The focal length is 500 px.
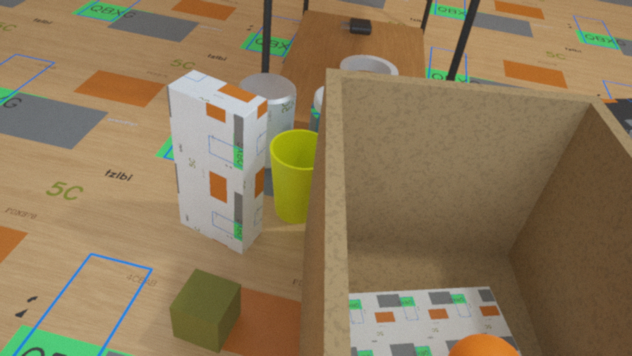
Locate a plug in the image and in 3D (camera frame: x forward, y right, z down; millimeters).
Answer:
(357,26), at (986, 83, -301)

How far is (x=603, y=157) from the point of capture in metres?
0.43

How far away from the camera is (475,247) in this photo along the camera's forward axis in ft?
1.95

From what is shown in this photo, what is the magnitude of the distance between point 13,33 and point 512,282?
0.91 m

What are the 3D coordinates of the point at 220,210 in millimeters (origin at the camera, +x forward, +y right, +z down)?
(535, -103, 35)

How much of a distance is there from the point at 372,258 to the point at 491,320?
0.14m

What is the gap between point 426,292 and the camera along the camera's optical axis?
1.679ft

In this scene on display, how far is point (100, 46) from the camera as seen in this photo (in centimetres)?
88.4

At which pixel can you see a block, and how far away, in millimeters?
[206,310], 448 millimeters

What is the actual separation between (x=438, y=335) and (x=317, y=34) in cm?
67.9

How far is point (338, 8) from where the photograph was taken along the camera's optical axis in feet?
3.69

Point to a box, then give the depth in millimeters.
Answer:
[219, 157], 487 millimeters

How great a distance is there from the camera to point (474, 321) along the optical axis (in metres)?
0.49

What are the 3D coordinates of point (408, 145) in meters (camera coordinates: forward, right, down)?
(0.496, 0.092, -0.032)

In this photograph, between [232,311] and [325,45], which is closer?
[232,311]

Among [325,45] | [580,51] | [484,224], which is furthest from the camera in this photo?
[580,51]

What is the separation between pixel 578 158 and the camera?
1.547ft

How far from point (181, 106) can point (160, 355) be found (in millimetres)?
234

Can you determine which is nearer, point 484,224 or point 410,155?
point 410,155

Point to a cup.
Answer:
(290, 177)

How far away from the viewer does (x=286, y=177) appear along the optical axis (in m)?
0.55
